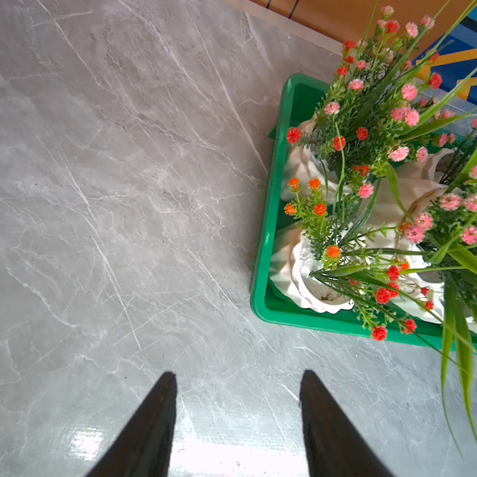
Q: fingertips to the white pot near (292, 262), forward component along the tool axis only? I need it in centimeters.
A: about 14.7 cm
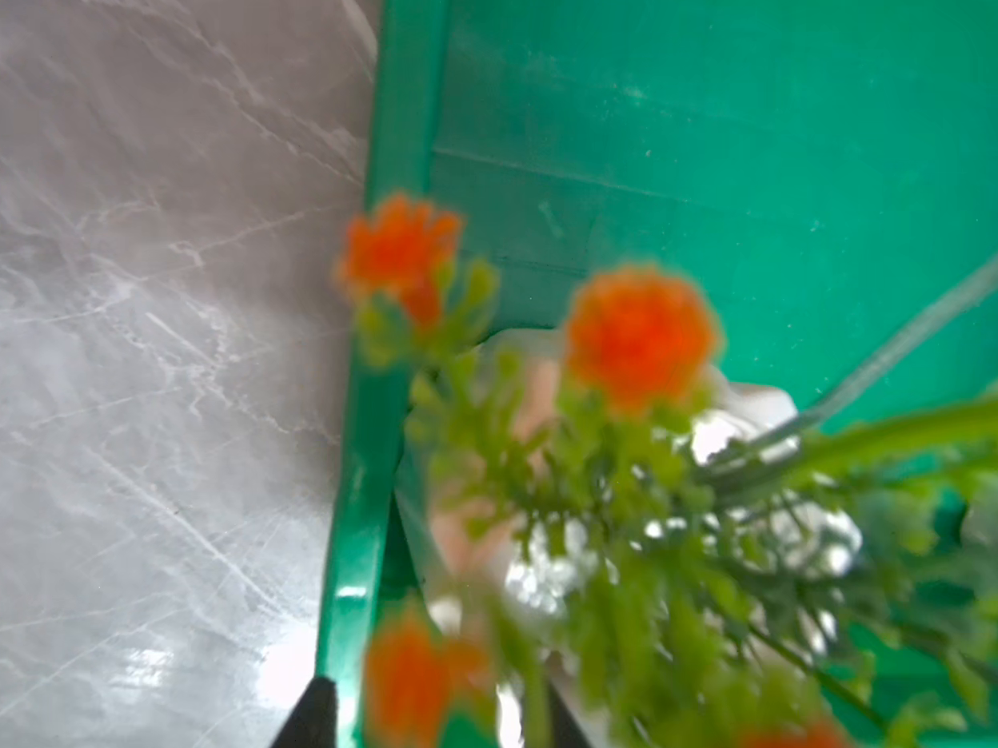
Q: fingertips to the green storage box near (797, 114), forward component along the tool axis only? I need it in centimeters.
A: about 13.6 cm
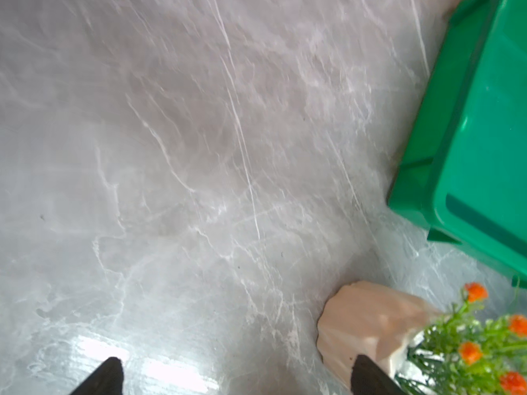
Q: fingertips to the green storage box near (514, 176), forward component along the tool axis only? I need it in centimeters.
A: about 22.2 cm
